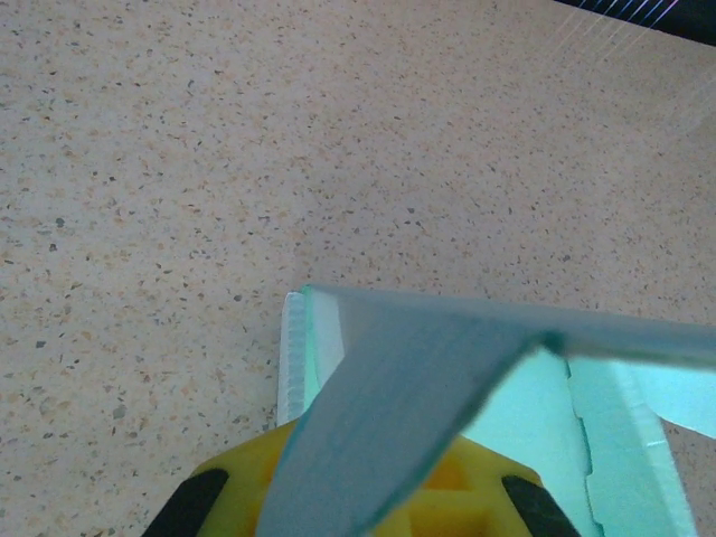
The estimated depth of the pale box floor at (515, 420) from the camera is 7.9 inches.
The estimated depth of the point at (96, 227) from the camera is 7.3 inches.
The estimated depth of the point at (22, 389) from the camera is 6.0 inches.
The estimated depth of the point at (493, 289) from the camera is 9.6 inches.
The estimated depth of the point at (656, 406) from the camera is 7.8 inches.
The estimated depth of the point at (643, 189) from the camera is 13.4 inches.
